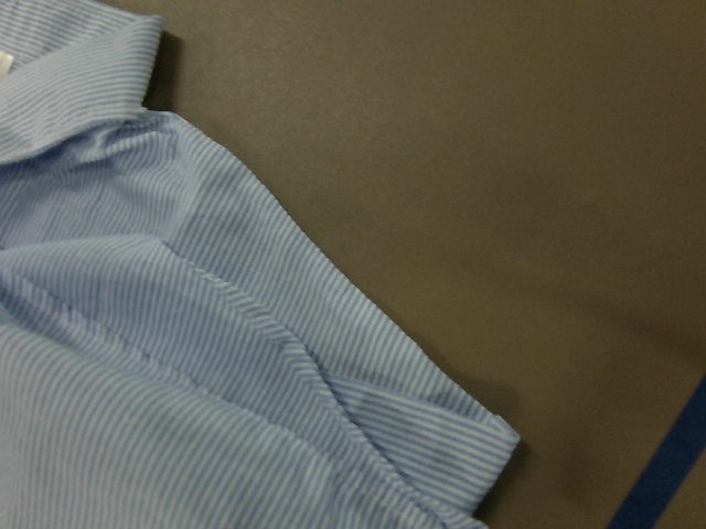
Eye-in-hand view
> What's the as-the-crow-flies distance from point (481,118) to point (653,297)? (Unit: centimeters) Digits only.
7.9
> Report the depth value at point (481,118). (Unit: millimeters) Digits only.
175
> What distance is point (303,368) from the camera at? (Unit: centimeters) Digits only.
17.5
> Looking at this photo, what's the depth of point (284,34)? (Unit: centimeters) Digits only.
20.1
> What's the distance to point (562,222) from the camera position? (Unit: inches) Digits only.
6.4
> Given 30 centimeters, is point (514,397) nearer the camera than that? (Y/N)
Y
